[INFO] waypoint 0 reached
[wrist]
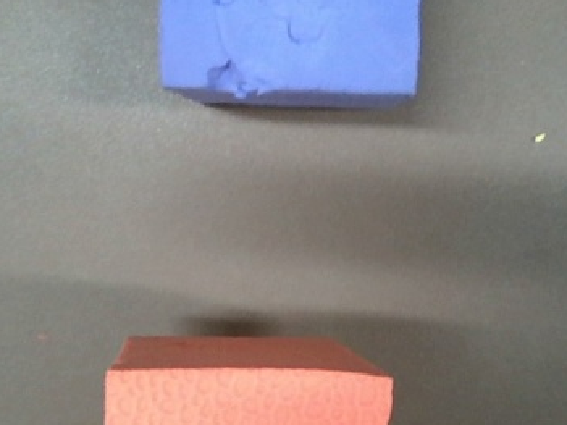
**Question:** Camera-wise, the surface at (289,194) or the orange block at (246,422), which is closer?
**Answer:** orange block at (246,422)

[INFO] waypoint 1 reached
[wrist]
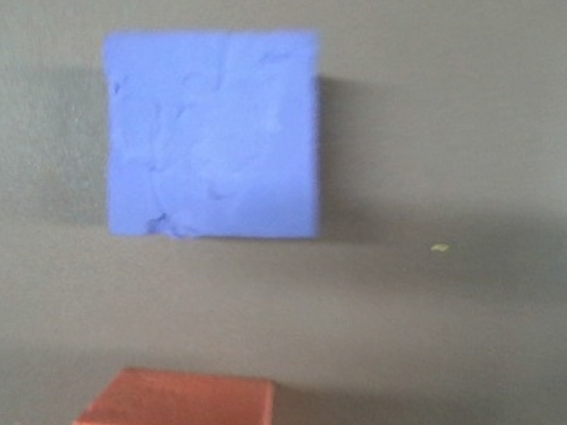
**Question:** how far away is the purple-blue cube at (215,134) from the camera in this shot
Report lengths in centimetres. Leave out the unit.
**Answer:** 18.5

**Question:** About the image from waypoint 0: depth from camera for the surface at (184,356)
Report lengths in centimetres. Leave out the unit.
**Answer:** 14.2

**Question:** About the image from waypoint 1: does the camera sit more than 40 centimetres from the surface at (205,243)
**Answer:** Nope.

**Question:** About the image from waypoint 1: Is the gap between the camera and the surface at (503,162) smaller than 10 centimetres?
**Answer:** Nope.

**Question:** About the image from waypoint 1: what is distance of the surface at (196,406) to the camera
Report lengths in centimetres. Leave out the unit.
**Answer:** 20.9

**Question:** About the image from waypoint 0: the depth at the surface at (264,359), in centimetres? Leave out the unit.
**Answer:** 14.0

